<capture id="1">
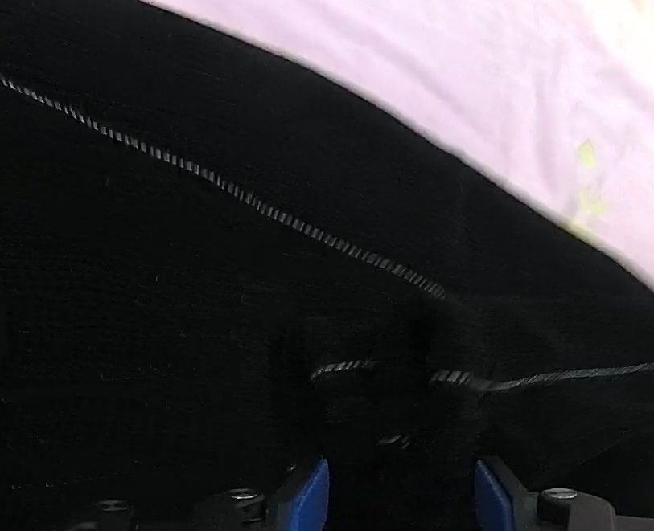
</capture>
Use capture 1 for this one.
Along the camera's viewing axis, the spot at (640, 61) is 48.0 centimetres out.
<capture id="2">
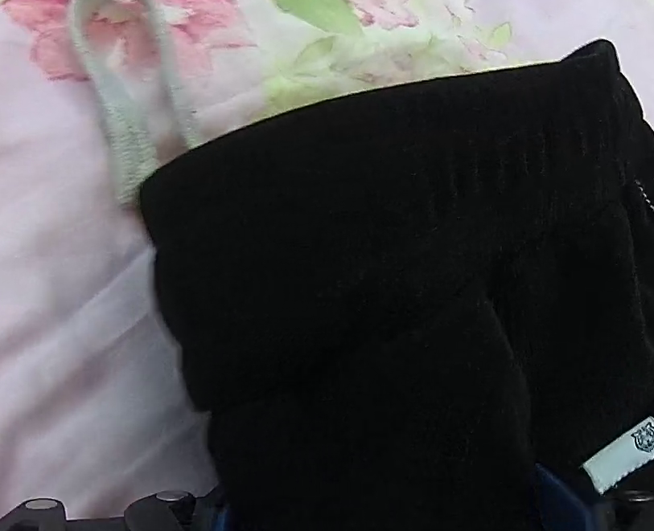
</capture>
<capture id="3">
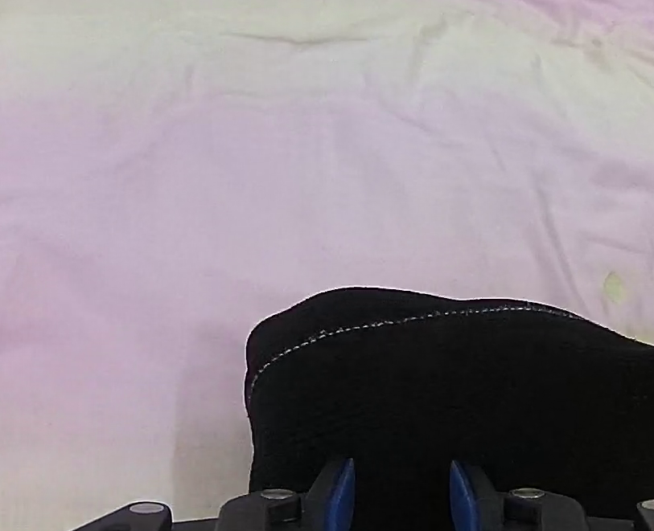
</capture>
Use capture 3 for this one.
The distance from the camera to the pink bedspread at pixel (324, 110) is 39.4 centimetres.
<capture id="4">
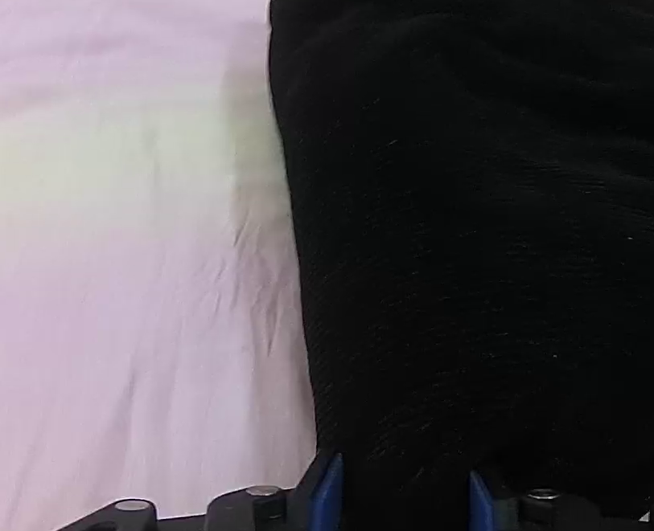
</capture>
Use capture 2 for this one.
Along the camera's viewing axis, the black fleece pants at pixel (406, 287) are 14.2 centimetres out.
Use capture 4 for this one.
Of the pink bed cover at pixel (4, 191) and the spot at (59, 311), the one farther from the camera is the pink bed cover at pixel (4, 191).
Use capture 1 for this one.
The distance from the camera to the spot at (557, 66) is 37.6 centimetres.
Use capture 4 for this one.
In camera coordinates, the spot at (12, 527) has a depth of 17.3 centimetres.
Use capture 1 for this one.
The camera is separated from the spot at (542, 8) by 40.2 centimetres.
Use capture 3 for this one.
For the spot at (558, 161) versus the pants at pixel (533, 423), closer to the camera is the pants at pixel (533, 423).
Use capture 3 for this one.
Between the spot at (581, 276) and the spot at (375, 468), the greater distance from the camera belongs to the spot at (581, 276).
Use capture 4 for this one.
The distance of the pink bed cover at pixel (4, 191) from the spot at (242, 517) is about 25.3 centimetres.
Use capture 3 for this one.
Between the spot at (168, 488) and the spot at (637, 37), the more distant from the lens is the spot at (637, 37).
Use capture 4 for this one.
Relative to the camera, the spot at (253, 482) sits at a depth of 18.4 centimetres.
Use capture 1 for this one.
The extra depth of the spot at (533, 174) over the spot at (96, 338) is 16.5 centimetres.
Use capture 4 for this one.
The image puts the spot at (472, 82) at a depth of 23.0 centimetres.
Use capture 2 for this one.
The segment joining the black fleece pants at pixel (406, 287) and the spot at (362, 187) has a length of 2.6 centimetres.
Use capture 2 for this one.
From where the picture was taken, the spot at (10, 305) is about 12.5 centimetres away.
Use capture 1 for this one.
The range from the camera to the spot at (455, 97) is 30.3 centimetres.
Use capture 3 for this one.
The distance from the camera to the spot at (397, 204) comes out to 33.3 centimetres.
